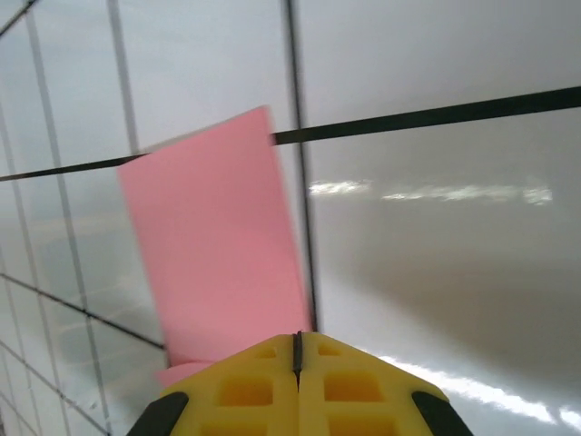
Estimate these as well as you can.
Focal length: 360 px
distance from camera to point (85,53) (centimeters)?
18.6 centimeters

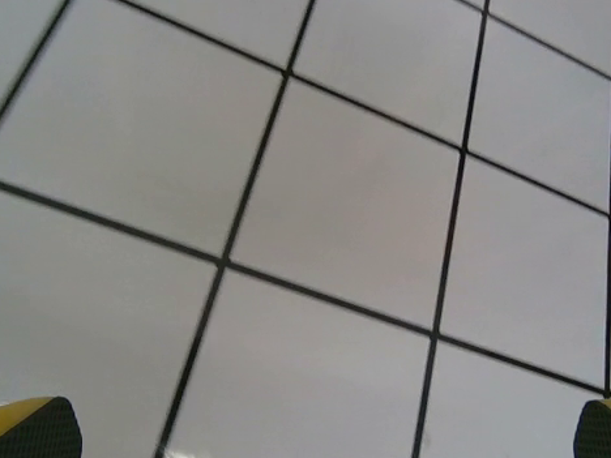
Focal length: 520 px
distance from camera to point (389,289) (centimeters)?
23.0 centimeters

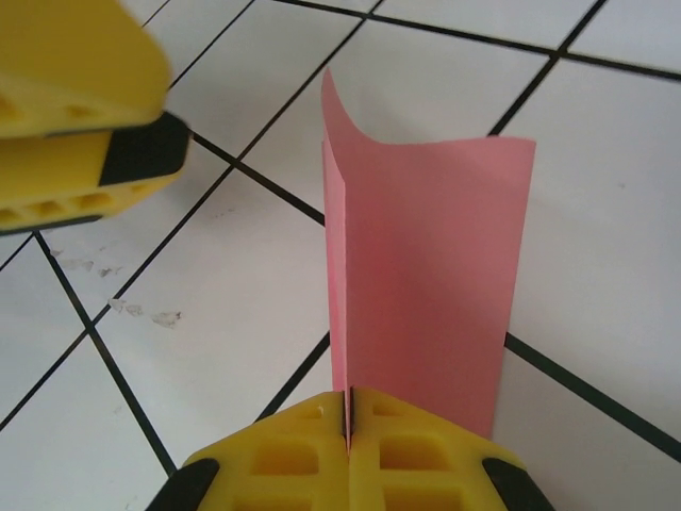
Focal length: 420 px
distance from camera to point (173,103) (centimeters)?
25.0 centimeters

